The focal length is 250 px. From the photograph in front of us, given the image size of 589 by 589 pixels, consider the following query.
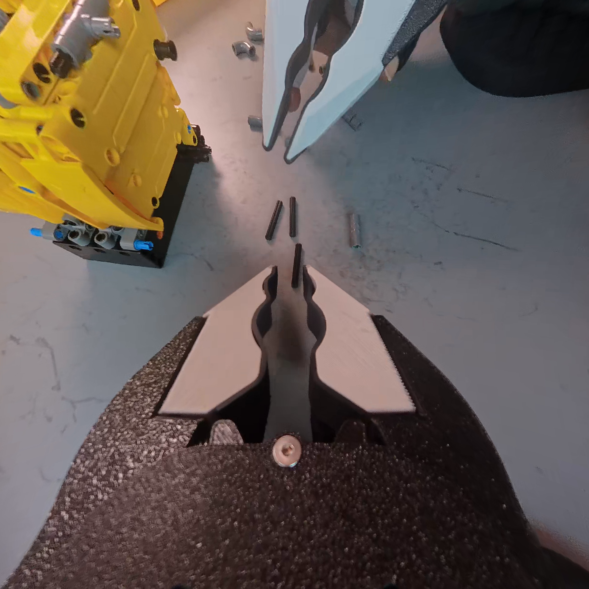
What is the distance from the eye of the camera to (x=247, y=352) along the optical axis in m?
0.080

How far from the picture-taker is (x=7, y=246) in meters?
0.177

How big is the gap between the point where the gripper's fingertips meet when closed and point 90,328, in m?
0.137

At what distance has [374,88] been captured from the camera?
213mm

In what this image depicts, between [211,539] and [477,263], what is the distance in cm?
19.6

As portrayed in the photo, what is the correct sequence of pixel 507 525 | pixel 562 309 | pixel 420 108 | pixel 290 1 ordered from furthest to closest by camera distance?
1. pixel 420 108
2. pixel 562 309
3. pixel 290 1
4. pixel 507 525

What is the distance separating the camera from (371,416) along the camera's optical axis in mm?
63

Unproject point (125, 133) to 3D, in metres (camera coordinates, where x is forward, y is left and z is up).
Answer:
(0.107, 0.073, 0.069)

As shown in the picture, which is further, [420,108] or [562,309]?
[420,108]

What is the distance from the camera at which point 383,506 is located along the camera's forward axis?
0.045m

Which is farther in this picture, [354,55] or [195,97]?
[195,97]

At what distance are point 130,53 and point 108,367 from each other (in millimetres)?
161

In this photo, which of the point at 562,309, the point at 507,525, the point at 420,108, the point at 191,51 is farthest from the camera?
the point at 191,51

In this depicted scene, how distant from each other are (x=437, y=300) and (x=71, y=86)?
20.0 centimetres

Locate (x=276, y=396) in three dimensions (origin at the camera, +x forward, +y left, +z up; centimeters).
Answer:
(14.6, 1.1, -6.1)

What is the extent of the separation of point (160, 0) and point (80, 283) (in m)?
0.294

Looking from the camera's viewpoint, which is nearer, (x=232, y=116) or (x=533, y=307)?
(x=533, y=307)

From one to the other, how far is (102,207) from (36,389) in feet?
0.414

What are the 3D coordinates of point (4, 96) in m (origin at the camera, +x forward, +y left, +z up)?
(0.078, 0.091, 0.062)

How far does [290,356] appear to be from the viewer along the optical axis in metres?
0.153

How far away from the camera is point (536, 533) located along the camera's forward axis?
125 millimetres

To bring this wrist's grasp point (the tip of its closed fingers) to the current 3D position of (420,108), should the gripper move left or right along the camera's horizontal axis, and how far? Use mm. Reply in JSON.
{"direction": "right", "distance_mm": 104}

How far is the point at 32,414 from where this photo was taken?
145 mm

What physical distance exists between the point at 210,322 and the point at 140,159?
0.099 meters

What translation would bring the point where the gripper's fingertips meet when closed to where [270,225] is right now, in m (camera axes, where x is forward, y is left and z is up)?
(0.021, 0.017, 0.034)

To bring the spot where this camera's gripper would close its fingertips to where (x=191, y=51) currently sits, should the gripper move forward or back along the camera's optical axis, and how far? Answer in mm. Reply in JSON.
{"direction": "forward", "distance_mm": 78}

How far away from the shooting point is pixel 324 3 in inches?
4.95
